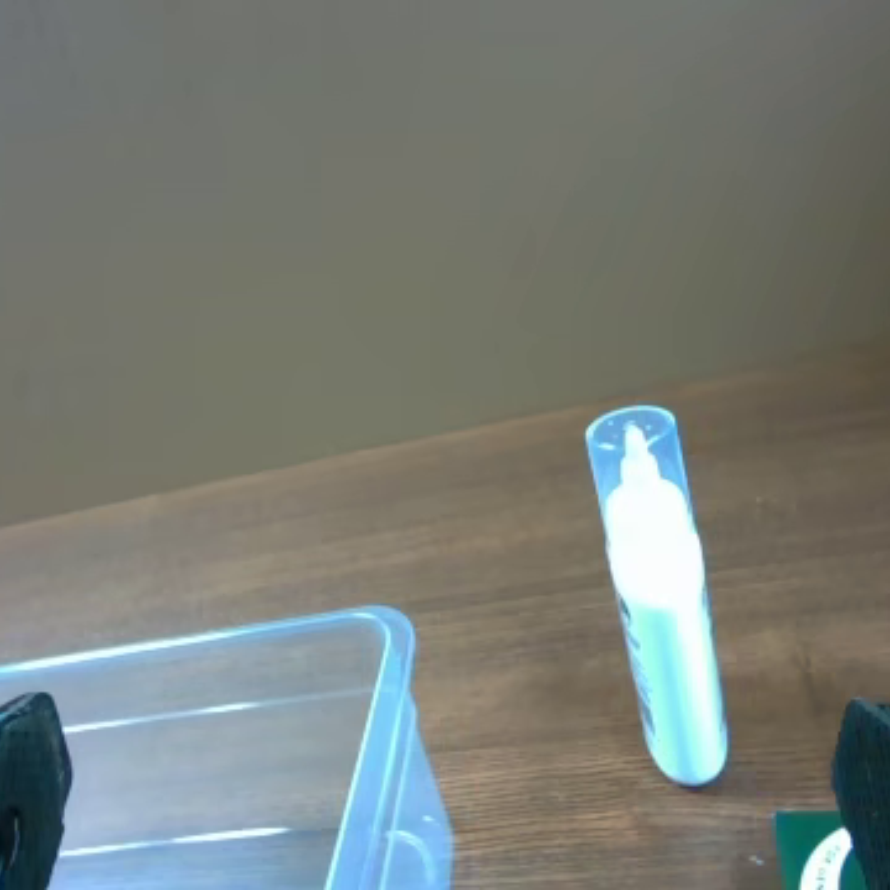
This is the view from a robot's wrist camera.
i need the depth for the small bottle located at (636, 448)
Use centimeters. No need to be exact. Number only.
26
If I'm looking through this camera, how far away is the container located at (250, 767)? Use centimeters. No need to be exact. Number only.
32
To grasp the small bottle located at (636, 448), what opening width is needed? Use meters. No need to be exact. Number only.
0.03
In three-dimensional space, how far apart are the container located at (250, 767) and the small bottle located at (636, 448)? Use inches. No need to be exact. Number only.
8
